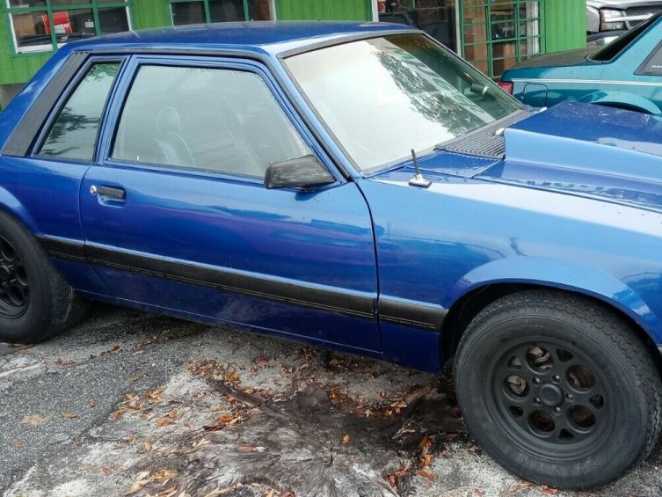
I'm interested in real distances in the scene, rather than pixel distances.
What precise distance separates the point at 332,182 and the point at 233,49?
800 millimetres

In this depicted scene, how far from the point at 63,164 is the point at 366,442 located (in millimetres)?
1890

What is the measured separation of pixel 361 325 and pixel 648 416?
1.08 meters

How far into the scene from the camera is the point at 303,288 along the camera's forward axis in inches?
126

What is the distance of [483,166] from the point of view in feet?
10.1

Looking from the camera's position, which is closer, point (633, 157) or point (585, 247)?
point (585, 247)

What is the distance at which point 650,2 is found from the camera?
1420 centimetres

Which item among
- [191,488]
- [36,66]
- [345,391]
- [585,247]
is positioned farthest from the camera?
[36,66]

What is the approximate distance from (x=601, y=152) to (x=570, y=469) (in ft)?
3.90

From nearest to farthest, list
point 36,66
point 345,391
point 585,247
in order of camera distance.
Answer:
point 585,247 → point 345,391 → point 36,66

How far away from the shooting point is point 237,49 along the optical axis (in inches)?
136

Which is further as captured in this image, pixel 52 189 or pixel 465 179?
pixel 52 189

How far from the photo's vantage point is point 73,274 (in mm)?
4086

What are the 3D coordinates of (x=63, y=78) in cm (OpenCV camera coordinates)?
(-126, -80, 407)

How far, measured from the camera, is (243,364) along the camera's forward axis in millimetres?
4013

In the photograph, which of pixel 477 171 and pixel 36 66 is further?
pixel 36 66

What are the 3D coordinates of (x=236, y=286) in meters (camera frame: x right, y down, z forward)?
(-0.38, 0.15, 3.42)

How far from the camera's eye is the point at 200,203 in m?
3.42

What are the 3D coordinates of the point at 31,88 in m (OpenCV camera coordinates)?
(-1.45, -0.78, 4.18)

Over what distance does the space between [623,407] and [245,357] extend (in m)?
2.02

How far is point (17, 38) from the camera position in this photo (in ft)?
25.1

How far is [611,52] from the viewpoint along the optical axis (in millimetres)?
5654

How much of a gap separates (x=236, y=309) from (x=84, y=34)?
5216 mm
